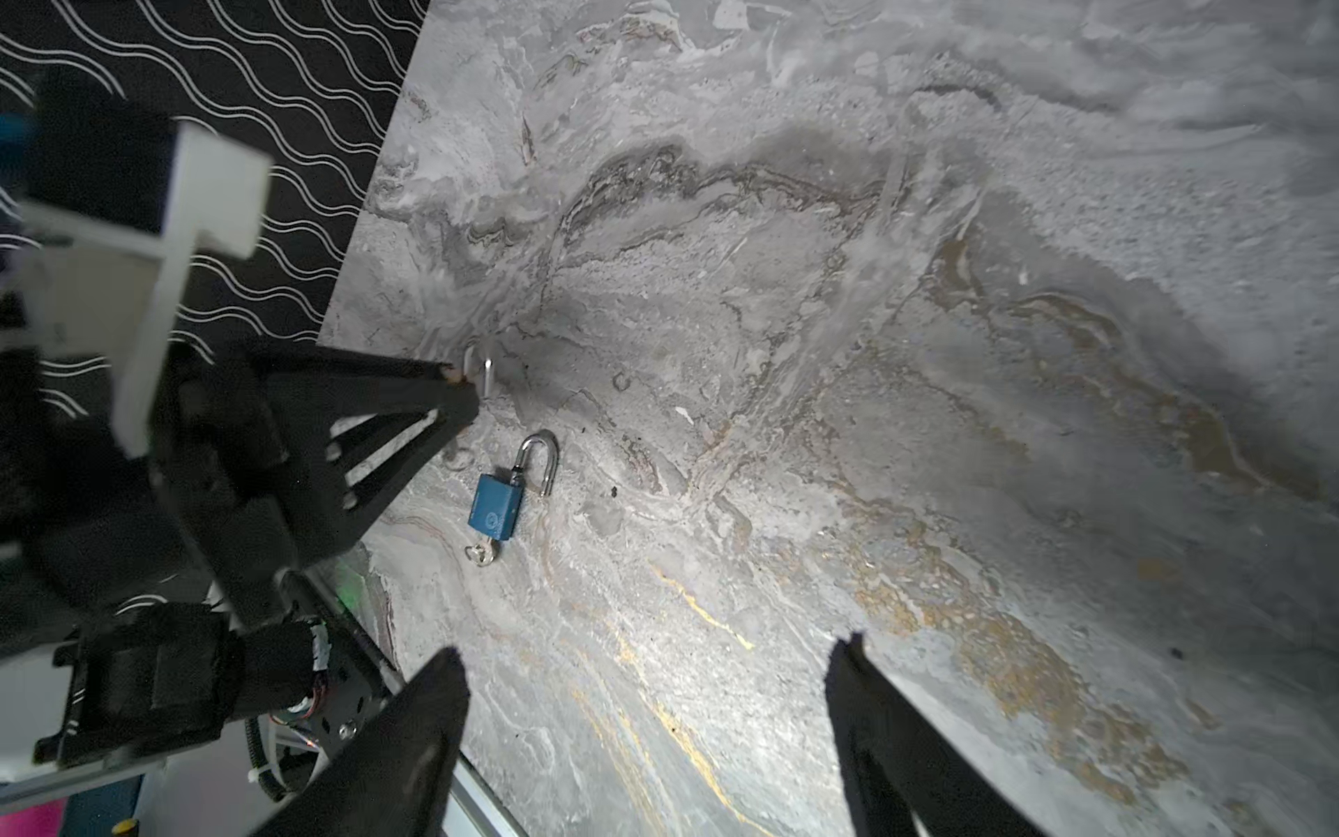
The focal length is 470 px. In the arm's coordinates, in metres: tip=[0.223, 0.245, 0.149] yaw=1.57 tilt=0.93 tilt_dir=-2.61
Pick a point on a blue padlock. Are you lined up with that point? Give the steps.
Blue padlock: at (496, 504)
Going straight down, the gripper lands at: (819, 609)
Error right in the image ~ -0.202 m
Error up in the image ~ 0.054 m
Image right, in the arm's axes = (cos(yaw), sin(yaw)) = (cos(1.57), sin(1.57)) = (0.001, 1.000)
Image up, in the arm's axes = (-sin(yaw), cos(yaw)) = (-1.000, 0.001)
Move = error right * image right + error up * image up = -0.202 * (0.001, 1.000) + 0.054 * (-1.000, 0.001) = (-0.054, -0.202) m
New position = tip + move = (0.223, 0.245) + (-0.054, -0.202) = (0.169, 0.043) m
Length of the move = sqrt((-0.054)**2 + (-0.202)**2) = 0.209 m
Lined up (within 0.02 m)? 0.209 >= 0.02, so no
